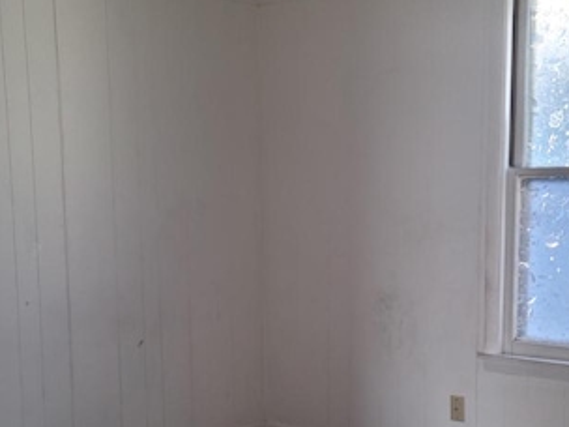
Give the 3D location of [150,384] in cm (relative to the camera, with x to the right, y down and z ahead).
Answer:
(-61, 78, 389)

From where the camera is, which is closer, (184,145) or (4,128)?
(4,128)

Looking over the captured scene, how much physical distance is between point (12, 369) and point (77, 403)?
1.15 ft

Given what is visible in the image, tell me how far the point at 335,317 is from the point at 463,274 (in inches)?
28.9

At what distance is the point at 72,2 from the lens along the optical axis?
11.8 ft

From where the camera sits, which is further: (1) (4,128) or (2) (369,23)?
(2) (369,23)

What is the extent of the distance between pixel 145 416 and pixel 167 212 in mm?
935

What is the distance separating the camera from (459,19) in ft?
12.4

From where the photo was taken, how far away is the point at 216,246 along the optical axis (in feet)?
13.8

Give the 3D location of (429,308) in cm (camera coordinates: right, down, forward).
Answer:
(67, 43, 388)

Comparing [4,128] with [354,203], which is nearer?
[4,128]

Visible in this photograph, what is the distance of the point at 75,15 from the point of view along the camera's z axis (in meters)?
3.62

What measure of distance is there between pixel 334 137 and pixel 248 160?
48 cm

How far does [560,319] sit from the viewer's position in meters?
3.52

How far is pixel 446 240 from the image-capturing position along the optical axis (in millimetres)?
3817

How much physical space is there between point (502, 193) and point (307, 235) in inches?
41.8

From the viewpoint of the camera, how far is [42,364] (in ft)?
11.4

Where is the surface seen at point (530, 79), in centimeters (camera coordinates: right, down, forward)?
(104, -56, 362)

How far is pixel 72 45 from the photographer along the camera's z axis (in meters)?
3.60

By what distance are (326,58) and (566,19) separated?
3.83 feet

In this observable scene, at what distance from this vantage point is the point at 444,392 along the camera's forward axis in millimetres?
3829
